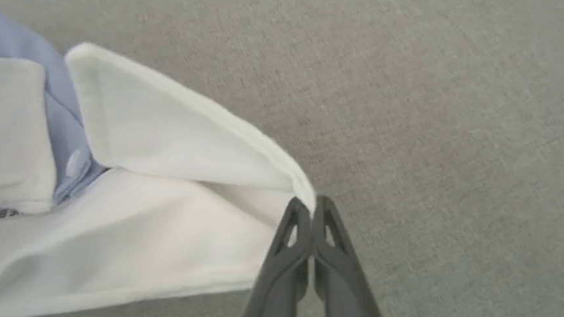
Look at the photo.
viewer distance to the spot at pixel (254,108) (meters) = 0.187
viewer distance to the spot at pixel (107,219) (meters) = 0.149
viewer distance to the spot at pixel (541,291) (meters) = 0.130
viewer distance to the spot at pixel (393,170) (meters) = 0.161
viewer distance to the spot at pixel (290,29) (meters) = 0.218
